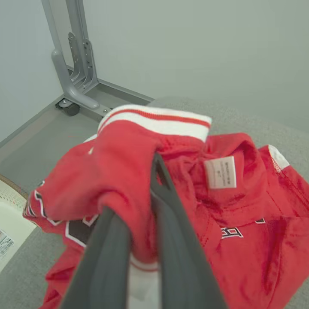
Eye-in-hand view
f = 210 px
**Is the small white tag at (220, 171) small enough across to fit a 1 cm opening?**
nope

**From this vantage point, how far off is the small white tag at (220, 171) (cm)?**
19.4

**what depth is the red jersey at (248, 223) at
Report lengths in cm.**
20.4

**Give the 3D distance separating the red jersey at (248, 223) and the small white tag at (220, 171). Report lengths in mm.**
63

